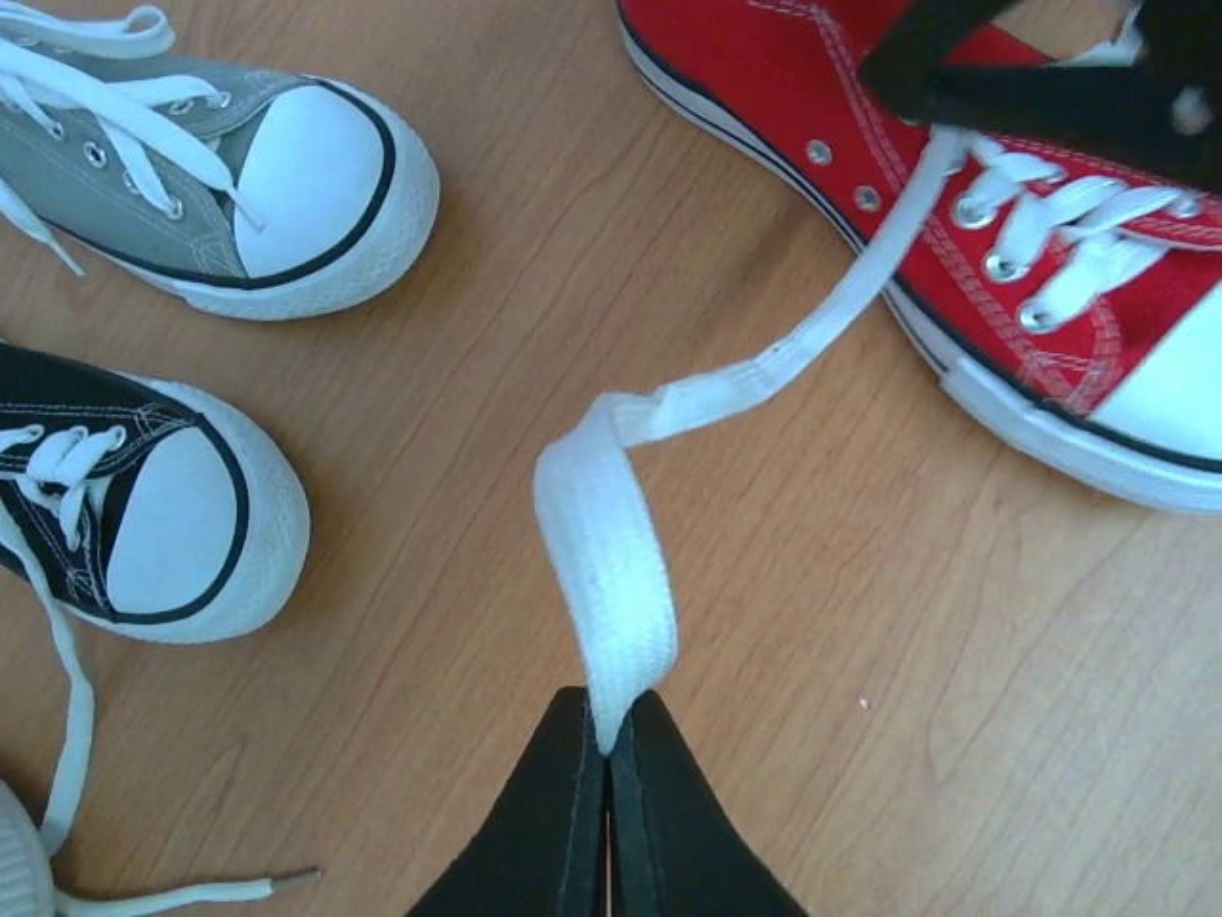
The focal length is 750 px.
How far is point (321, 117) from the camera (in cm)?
24.8
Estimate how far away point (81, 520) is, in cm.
25.3
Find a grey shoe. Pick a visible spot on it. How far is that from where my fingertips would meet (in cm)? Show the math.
Where the fingertips would meet: pixel (609, 731), depth ≈ 9.5 cm
Grey shoe: pixel (260, 191), depth ≈ 24.5 cm
Ahead = object depth - fingertip depth = 24.5 - 9.5 = 15.0 cm
Right of the fingertips ≈ -11.4 cm
Down from the fingertips ≈ -12.4 cm
Total distance = sqrt(ahead^2 + right^2 + down^2) = sqrt(15.0^2 + (-11.4)^2 + (-12.4)^2) = 22.6 cm
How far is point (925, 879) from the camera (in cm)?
21.9
